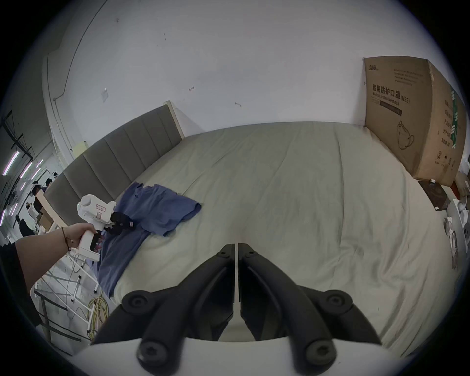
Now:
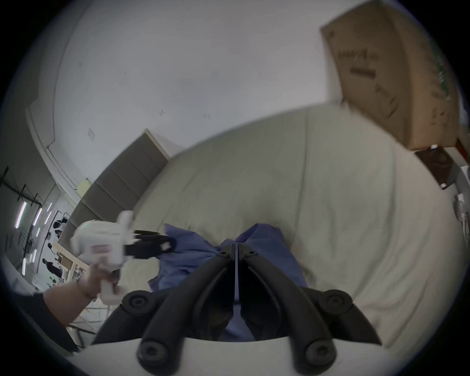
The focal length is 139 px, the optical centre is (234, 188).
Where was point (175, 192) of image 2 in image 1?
[200, 166]
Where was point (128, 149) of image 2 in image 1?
[147, 115]
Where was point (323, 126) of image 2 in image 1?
[351, 142]
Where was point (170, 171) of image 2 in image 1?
[189, 148]
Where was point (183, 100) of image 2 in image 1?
[219, 83]
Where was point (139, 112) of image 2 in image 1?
[166, 83]
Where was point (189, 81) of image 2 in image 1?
[231, 67]
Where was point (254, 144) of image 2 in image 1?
[290, 141]
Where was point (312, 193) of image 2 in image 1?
[351, 188]
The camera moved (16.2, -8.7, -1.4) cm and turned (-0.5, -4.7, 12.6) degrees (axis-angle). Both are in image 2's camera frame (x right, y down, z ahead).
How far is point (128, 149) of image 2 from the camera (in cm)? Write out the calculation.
Match in image 1: (147, 115)
Lens distortion: too large to triangulate
Depth ~ 85.4 cm
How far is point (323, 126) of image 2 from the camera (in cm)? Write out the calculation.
Match in image 1: (351, 142)
Lens distortion: too large to triangulate
Depth ~ 43.0 cm
